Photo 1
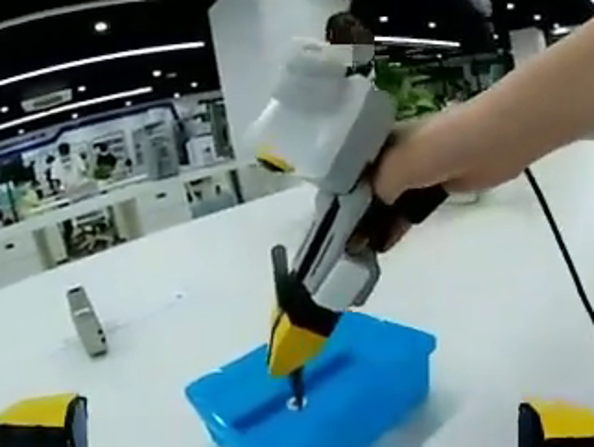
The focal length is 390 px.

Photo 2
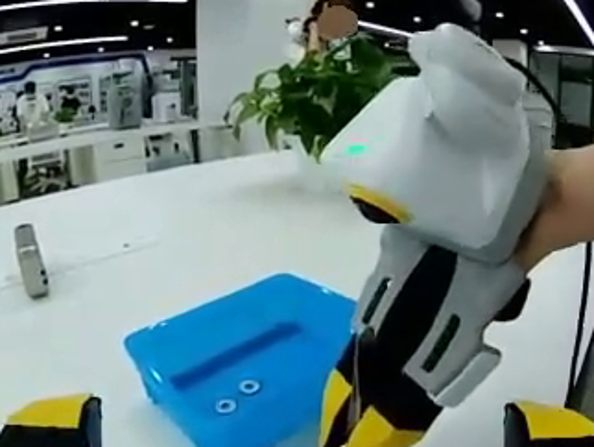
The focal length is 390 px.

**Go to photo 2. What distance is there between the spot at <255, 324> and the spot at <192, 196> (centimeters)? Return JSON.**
{"result_cm": 55.1}

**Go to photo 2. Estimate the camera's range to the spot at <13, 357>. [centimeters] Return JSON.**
{"result_cm": 29.2}

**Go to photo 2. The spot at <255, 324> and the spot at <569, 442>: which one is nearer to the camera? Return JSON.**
{"result": "spot at <569, 442>"}

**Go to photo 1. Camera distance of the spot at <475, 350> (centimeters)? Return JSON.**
{"result_cm": 32.3}

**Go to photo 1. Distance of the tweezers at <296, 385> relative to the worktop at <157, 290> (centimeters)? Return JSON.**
{"result_cm": 46.6}

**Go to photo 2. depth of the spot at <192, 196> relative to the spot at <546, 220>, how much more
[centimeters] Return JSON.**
{"result_cm": 69.9}

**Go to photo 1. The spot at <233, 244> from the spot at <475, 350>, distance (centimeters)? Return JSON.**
{"result_cm": 59.1}

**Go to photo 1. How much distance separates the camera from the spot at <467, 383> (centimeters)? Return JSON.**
{"result_cm": 28.3}

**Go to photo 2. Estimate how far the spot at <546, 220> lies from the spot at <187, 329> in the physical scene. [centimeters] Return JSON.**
{"result_cm": 25.9}

